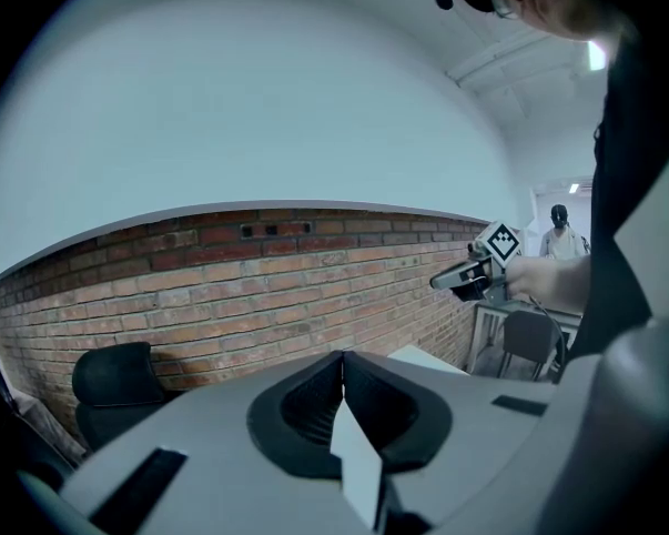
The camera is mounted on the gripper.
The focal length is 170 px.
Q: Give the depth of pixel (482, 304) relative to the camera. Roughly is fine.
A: 45 inches.
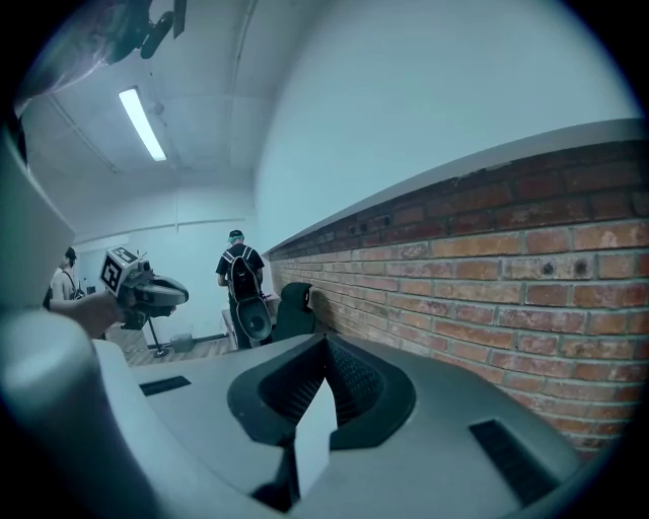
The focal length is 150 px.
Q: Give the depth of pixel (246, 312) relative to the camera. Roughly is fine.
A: 58 inches.
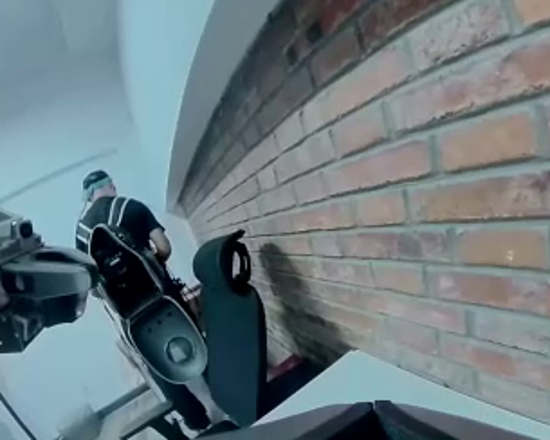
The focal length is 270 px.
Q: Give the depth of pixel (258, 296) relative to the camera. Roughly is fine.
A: 26 inches.
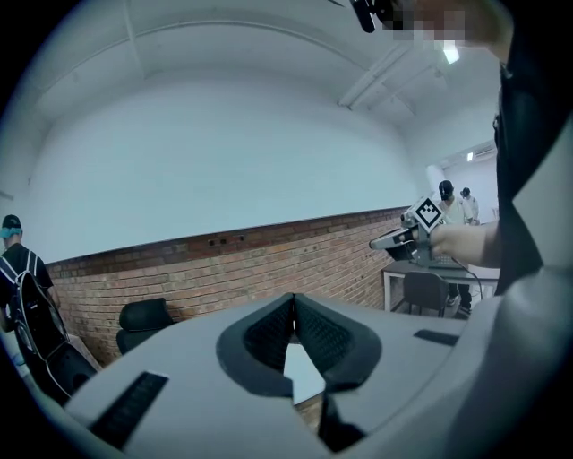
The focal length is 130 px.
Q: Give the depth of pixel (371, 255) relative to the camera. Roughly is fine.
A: 52 inches.
